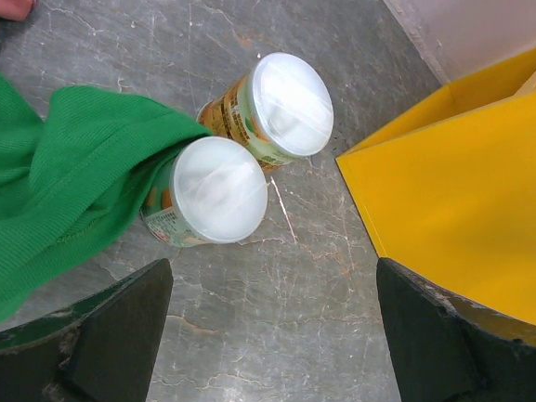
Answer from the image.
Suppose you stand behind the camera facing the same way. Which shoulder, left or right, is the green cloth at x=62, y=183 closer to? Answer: left
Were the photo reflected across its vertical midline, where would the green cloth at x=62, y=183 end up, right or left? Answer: right
